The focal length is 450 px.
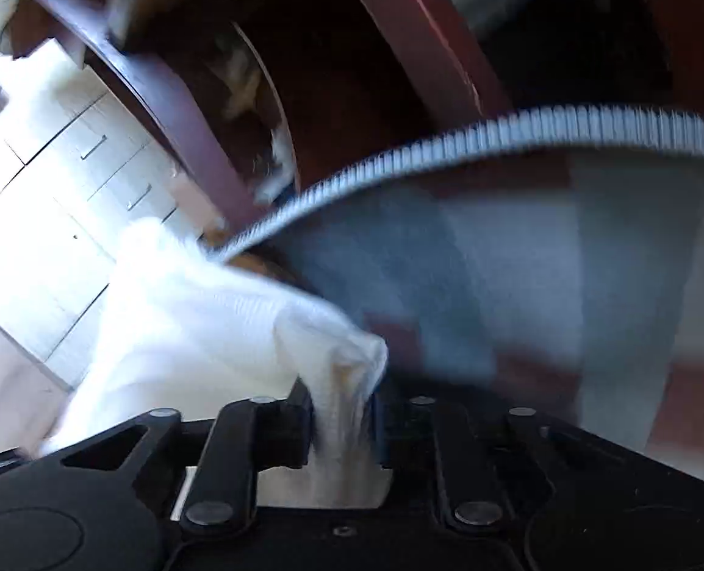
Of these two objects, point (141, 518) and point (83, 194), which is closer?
point (141, 518)

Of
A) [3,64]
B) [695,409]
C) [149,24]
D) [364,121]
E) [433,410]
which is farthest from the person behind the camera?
[3,64]

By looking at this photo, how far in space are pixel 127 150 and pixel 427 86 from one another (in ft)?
3.95

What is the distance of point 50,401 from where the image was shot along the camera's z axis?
1043 mm

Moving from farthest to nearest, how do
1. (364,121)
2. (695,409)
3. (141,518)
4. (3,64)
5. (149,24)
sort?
(3,64)
(364,121)
(149,24)
(695,409)
(141,518)

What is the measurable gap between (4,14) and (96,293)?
786mm

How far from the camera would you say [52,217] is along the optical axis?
3.385 ft

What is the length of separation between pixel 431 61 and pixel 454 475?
0.518ft

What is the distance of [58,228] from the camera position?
1.04m

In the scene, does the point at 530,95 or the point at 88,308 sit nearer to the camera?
the point at 530,95

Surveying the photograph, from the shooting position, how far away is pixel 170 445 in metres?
0.08

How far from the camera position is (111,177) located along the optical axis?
3.669 feet

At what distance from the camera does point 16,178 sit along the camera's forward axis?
0.96m

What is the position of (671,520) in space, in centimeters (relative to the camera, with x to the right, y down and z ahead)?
(4.7, 3.4, 4.8)

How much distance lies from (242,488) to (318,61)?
64.0 centimetres

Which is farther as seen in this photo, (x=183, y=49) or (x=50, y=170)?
(x=50, y=170)

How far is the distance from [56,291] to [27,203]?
0.847 ft

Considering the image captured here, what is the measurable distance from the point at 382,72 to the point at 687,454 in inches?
24.51

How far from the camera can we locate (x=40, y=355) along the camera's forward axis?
1.03 m

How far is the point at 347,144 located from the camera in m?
0.66

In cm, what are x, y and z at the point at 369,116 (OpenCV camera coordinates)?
(2.8, -25.4, 65.5)

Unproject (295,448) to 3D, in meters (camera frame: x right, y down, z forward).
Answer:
(-0.012, 0.035, 0.094)

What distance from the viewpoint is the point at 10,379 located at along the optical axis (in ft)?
3.19
